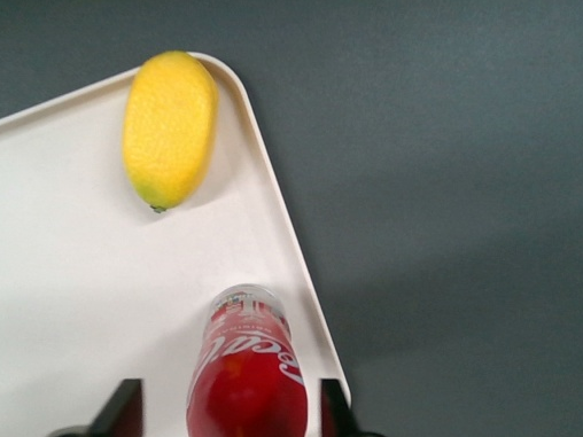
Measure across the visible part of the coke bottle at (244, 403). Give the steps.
Physical size ~ 4.5 cm
Edges: (187, 403), (306, 403)
Size in pixels = 306 - 187 = 119 px
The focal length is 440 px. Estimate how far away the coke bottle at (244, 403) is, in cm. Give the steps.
Depth = focal length * physical size / size in pixels = 440 * 4.5 / 119 = 16.6 cm
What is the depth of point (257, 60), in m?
0.267
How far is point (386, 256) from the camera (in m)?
0.290
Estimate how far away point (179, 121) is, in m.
0.229
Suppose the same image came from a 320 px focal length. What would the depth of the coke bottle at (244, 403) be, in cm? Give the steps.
Depth = focal length * physical size / size in pixels = 320 * 4.5 / 119 = 12.1 cm
